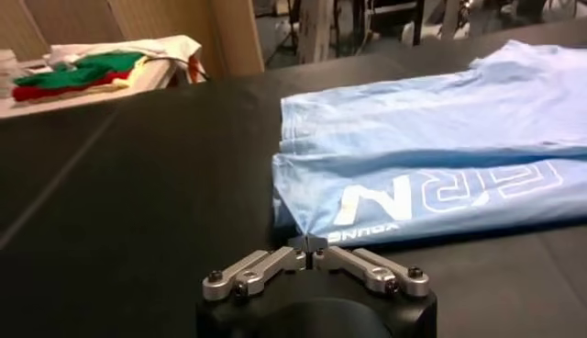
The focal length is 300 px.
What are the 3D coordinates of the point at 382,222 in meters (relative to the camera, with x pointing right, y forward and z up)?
(0.076, 0.260, -0.045)

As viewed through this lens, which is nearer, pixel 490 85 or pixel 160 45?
pixel 490 85

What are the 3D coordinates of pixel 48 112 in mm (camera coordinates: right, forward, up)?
(-479, 582, 112)

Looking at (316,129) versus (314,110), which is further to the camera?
(314,110)

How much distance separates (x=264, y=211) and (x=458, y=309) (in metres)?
0.173

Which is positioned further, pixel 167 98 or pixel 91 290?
pixel 167 98

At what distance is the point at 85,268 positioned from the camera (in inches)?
10.29

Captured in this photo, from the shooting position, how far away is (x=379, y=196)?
0.262 meters

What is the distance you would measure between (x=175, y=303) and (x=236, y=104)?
0.342m

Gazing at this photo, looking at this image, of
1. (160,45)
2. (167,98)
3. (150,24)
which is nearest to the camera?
(167,98)

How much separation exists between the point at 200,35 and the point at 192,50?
79.3cm

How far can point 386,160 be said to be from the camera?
28.9 cm

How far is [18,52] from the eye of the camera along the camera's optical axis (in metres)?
1.584

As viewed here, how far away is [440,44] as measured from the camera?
0.601 metres

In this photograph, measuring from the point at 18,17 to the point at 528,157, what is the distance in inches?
86.44

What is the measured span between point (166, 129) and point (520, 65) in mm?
531

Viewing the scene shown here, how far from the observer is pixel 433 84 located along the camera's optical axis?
1.431ft

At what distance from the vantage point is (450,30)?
5.375ft

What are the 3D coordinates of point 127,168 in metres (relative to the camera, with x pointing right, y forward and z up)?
(-0.214, 0.384, 0.002)

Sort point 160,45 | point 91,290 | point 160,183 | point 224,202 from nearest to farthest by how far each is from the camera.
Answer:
point 91,290, point 224,202, point 160,183, point 160,45

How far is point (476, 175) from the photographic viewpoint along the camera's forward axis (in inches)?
10.47

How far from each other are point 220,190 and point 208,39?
170.3 cm

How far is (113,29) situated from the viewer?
1.482m
